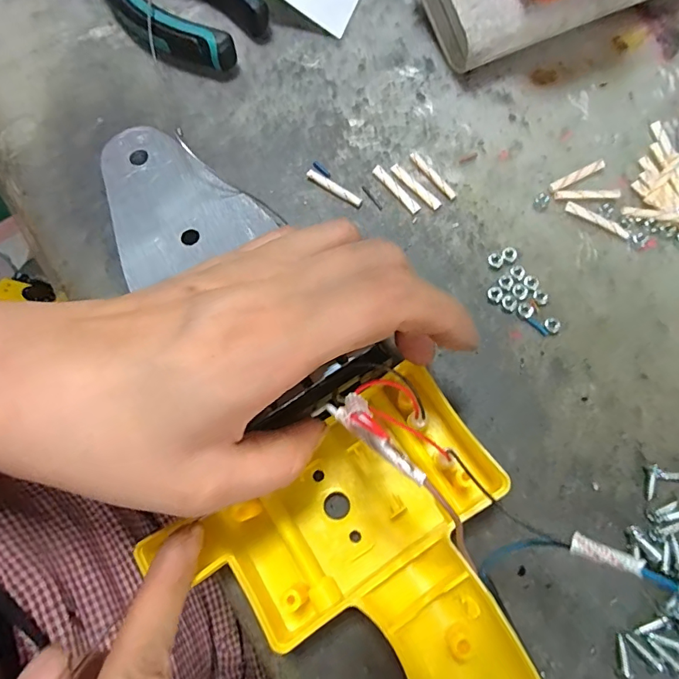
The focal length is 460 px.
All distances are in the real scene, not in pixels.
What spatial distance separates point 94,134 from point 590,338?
256mm

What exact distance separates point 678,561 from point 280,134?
0.254m

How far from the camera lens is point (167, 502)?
0.128 meters

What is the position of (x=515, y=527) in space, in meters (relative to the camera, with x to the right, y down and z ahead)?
(0.071, 0.076, 0.186)

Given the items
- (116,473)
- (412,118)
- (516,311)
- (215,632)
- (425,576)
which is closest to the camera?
(116,473)

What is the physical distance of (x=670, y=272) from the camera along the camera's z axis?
0.213 meters

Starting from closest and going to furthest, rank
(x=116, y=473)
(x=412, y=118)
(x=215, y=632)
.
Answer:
(x=116, y=473), (x=412, y=118), (x=215, y=632)

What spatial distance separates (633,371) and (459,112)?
5.87 inches

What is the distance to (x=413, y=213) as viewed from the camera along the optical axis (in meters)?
0.219

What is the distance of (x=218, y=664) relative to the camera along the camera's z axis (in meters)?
0.324

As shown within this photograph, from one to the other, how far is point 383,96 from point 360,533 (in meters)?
0.209

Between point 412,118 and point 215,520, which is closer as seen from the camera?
point 215,520

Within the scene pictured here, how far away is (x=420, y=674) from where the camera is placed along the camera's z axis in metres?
0.149

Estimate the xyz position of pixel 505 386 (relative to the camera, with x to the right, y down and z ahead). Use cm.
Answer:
(7.3, 2.0, 20.0)

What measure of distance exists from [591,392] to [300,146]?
0.585 ft

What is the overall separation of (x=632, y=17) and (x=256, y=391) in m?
0.287

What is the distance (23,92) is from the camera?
23.5 centimetres

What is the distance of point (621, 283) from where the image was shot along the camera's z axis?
0.211m

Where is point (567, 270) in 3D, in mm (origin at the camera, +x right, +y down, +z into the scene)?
(106, -32, 213)

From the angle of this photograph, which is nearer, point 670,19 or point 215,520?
point 215,520

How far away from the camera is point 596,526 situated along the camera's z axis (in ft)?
0.613

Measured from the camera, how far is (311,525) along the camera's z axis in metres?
0.183

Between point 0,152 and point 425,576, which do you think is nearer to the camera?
point 425,576
